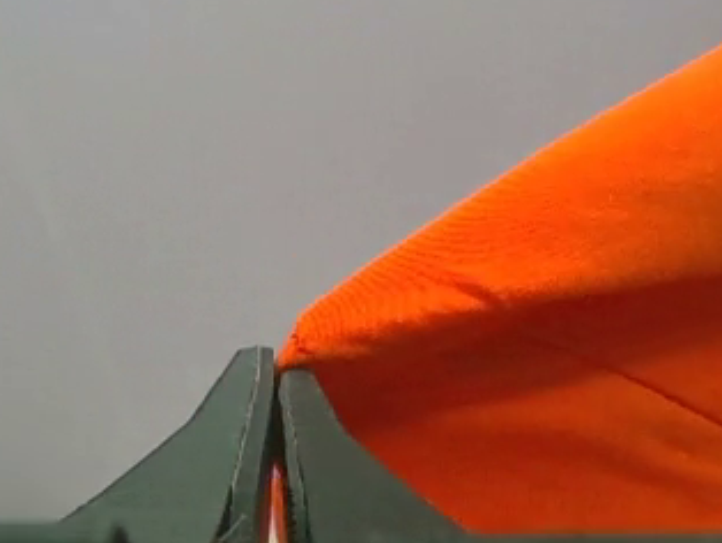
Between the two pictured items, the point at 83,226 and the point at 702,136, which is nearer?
the point at 702,136

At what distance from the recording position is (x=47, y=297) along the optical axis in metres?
0.729

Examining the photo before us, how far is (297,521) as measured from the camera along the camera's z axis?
3.15 inches

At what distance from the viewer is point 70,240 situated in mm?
716

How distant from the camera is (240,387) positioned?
0.404 feet

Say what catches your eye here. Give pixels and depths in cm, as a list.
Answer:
- orange-red t-shirt (711,302): 16.7 cm
- plain pale wall (21,8): 62.5 cm

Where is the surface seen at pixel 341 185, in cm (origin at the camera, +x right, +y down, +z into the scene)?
(-1.9, -7.7, 80.5)

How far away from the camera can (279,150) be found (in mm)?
762

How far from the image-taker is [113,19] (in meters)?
0.656

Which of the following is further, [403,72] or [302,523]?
[403,72]

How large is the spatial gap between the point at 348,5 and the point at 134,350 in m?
0.348

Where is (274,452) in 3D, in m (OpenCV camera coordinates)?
(-0.011, 0.022, 0.110)

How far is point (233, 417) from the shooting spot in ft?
0.361

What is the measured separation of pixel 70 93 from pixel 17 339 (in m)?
0.215

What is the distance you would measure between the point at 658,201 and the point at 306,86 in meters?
0.623

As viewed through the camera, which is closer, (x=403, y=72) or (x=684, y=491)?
(x=684, y=491)

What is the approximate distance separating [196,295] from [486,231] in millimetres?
666

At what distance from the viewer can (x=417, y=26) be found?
768mm
